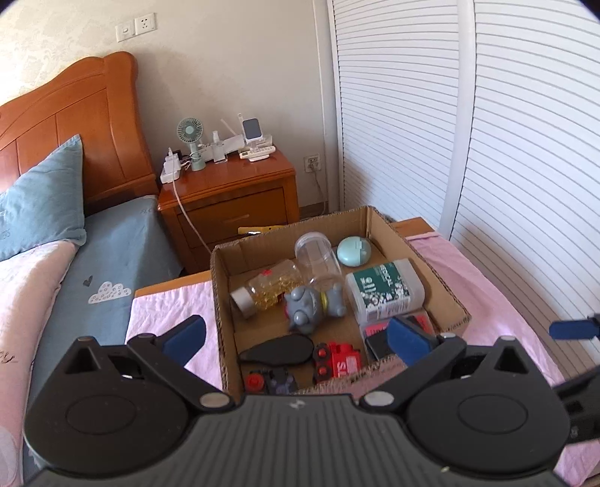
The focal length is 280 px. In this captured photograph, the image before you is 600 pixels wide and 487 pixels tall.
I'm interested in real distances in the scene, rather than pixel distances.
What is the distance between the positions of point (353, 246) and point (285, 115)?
0.982 m

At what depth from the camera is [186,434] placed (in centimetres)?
4.6

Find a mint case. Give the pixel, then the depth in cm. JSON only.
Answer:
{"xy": [354, 251], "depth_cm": 40.1}

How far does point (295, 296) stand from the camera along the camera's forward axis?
0.314 metres

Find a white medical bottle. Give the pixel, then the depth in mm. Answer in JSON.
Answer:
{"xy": [383, 292], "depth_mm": 304}

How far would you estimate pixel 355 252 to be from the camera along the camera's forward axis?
39.9 cm

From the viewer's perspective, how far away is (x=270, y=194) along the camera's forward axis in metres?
0.936

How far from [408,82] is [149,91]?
97.3 centimetres

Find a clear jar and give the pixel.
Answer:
(319, 255)

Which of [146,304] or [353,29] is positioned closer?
[146,304]

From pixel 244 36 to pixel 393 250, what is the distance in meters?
1.087

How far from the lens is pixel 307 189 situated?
142.7 cm

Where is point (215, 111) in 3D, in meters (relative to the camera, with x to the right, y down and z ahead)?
(-0.345, -0.594, 1.050)

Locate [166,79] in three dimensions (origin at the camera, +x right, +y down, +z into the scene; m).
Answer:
(-0.534, -0.702, 0.895)

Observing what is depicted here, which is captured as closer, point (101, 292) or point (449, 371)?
point (449, 371)

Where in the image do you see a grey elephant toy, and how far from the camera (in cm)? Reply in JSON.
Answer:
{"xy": [313, 305], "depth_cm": 30.7}

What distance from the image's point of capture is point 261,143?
41.45 inches

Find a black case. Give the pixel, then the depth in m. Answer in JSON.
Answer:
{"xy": [278, 350], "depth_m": 0.298}

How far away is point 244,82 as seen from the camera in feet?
3.341

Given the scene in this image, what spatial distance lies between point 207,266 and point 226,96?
715 mm

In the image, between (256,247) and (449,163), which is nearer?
(256,247)

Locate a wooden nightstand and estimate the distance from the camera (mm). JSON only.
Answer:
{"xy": [229, 199], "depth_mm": 891}

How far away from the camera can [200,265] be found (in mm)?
1005
